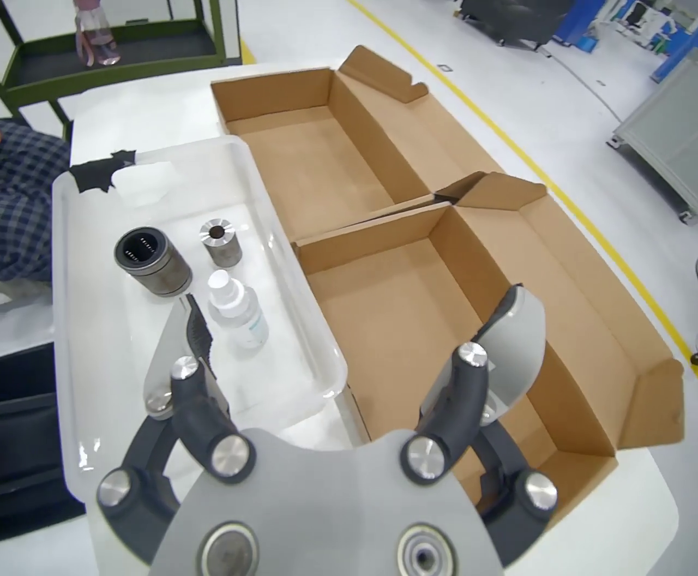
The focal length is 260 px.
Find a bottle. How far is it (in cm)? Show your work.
Pixel: (236, 300)
Edge pixels: (224, 316), (257, 297)
Span in the image = sqrt((257 - 224)^2 + (316 - 297)^2) = 38 px
Physical span ≈ 2.9 cm
Depth = focal length * physical span / span in the image = 260 * 2.9 / 38 = 19.8 cm
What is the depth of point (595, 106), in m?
2.442
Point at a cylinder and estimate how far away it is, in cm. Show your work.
Pixel: (158, 273)
Edge pixels: (139, 281), (171, 242)
Span in the image = sqrt((171 - 139)^2 + (281 - 242)^2) = 50 px
Physical span ≈ 5.0 cm
Depth = focal length * physical span / span in the image = 260 * 5.0 / 50 = 26.0 cm
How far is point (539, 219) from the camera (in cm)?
43.3
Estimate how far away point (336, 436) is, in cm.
26.8
